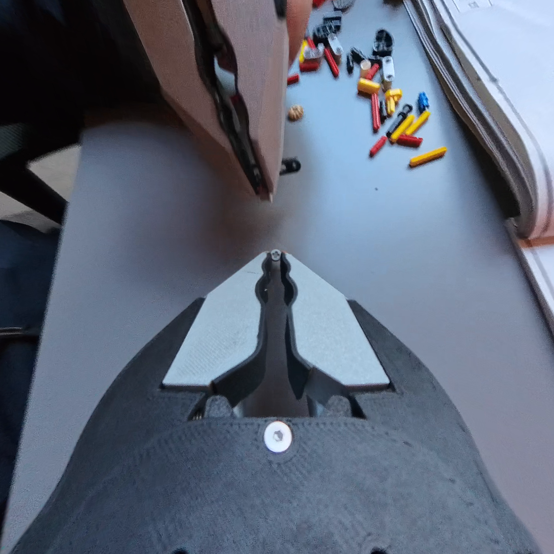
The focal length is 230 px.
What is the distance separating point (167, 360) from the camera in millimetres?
70

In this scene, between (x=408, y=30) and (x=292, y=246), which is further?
(x=408, y=30)

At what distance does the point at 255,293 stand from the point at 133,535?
2.80 inches

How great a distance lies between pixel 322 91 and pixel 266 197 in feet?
0.351

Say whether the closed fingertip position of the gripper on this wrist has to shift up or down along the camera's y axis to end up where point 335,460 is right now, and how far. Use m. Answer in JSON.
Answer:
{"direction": "down", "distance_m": 0.051}

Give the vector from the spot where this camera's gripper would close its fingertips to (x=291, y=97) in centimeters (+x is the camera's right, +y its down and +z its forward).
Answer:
(1.3, -13.9, 4.5)

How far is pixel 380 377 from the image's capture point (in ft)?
0.218

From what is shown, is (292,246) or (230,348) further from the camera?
(292,246)

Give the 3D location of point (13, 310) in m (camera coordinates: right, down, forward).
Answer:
(-0.232, 0.030, 0.205)

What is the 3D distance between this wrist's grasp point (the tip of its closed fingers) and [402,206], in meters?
0.089

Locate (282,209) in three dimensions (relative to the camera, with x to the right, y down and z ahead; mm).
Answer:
(4, -50, 171)

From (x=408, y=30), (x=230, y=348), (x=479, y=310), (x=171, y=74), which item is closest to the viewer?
(x=230, y=348)

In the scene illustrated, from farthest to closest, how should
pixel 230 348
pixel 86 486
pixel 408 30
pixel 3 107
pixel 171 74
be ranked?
pixel 3 107 > pixel 408 30 > pixel 171 74 > pixel 230 348 > pixel 86 486

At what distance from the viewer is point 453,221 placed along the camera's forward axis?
144 mm

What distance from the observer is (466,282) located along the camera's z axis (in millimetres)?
134

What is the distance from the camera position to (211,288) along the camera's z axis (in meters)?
0.165

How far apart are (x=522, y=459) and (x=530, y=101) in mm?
189

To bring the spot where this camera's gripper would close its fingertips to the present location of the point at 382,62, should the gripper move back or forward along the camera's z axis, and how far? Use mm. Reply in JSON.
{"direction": "forward", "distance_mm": 28}

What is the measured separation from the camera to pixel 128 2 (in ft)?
0.324

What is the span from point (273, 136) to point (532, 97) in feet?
0.507

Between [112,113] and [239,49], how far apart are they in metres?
0.225

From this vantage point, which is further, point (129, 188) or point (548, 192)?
point (129, 188)

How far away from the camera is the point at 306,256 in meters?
0.158

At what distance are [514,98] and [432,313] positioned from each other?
0.132 metres

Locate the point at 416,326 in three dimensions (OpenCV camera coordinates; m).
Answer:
(0.080, 0.028, 0.133)

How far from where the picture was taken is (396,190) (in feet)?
0.516

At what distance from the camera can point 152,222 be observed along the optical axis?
19.2 centimetres
